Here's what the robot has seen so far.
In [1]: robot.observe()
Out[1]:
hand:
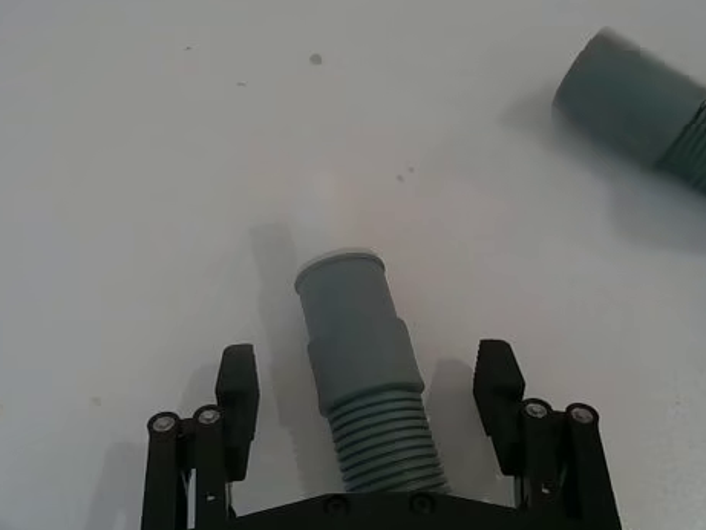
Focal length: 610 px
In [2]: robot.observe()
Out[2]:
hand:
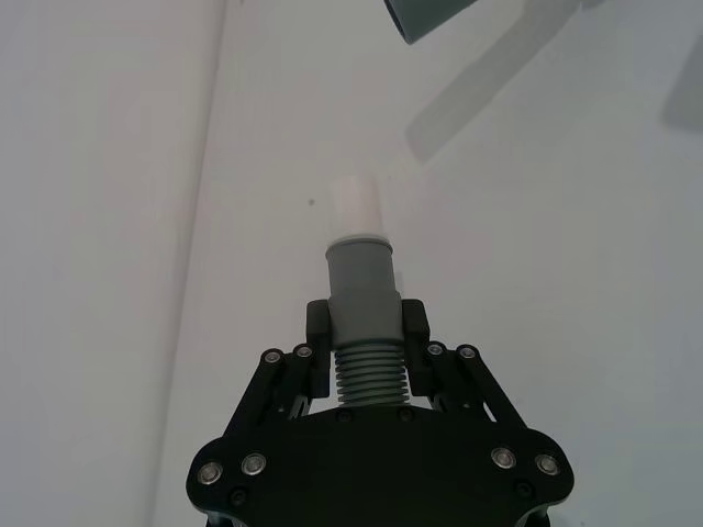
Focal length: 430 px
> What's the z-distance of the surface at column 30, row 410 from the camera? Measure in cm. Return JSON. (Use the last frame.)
{"result_cm": 33}
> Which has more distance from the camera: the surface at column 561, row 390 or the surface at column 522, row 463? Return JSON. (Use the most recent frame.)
{"result": "surface at column 561, row 390"}
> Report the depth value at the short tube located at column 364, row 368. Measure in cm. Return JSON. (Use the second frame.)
{"result_cm": 13}
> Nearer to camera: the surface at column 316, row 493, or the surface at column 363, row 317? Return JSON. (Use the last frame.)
{"result": "surface at column 316, row 493"}
